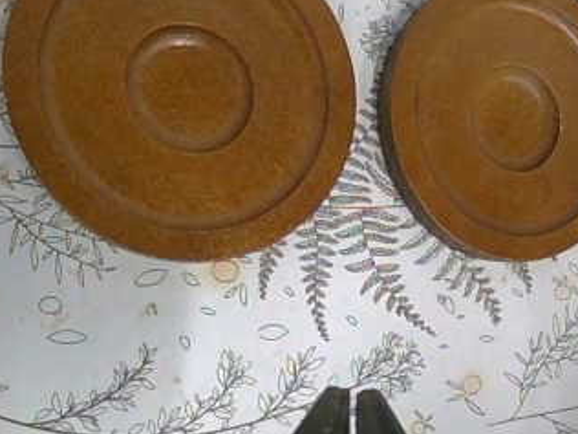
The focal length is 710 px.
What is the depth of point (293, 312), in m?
0.25
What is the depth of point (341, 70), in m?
0.24
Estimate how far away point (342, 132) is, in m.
0.24
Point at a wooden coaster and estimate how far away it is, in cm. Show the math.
Pixel: (181, 74)
Edges: (4, 85), (353, 85)
Apparent size = 353 - 4 = 349 px
Actual size ≈ 10.7 cm
Depth = focal length · actual size / apparent size = 710 · 10.7 / 349 = 21.8 cm
